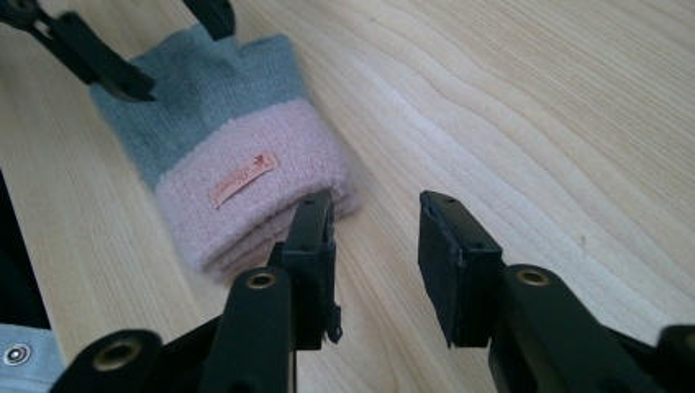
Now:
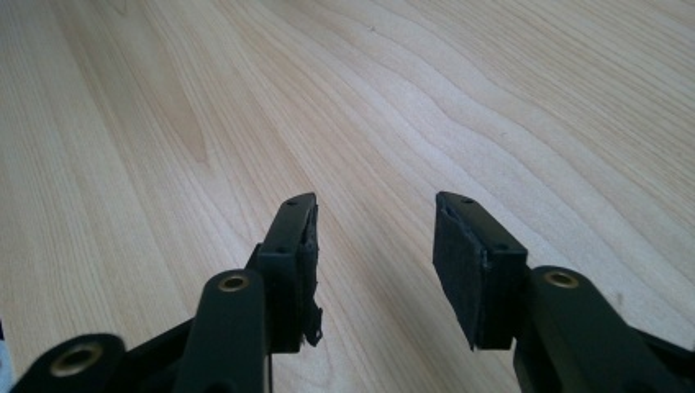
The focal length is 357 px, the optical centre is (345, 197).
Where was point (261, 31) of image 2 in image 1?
[270, 20]
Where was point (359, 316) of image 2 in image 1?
[368, 262]
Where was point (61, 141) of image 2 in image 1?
[83, 120]
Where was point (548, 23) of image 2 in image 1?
[525, 16]
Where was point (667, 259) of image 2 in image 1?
[621, 208]
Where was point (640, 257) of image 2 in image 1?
[599, 207]
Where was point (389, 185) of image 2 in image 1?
[390, 153]
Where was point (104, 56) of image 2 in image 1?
[120, 42]
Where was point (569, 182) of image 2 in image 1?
[543, 148]
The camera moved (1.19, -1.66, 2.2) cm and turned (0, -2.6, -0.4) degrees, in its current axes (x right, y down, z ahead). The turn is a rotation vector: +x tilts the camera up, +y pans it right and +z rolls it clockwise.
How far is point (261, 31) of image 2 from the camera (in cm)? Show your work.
In image 1: (270, 20)
Lens distortion: small
With the camera's turn undone = (270, 20) rotated by (0, 2.6, 0.4) degrees = (288, 21)
Parallax in x = 288 - 261 = 27 px
Pixels from centre = 288 - 345 = -57 px
Depth = (focal length * move right - pixels from centre * move ahead) / parallax = (357 * 1.19 - (-57) * 2.2) / 27 = (424.83 - (-125.4)) / 27 = 550.23 / 27 = 20.4 cm
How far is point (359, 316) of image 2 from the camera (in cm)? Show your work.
In image 1: (368, 262)
Lens distortion: small
With the camera's turn undone = (368, 262) rotated by (0, 2.6, 0.4) degrees = (384, 262)
Parallax in y = 262 - 316 = -54 px
Pixels from centre = 262 - 197 = 65 px
Depth = (focal length * move down - pixels from centre * move ahead) / parallax = (357 * (-1.66) - 65 * 2.2) / (-54) = (-592.62 - 143) / (-54) = -735.62 / (-54) = 13.6 cm
